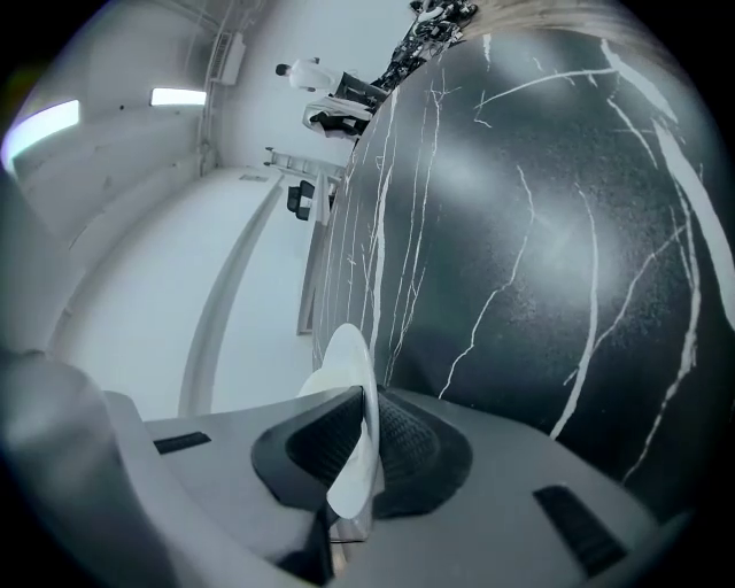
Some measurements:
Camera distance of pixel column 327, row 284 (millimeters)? 434
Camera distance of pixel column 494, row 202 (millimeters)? 70
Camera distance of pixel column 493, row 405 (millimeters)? 62
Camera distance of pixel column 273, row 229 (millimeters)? 2004
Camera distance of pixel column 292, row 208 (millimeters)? 1922
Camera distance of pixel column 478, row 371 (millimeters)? 73
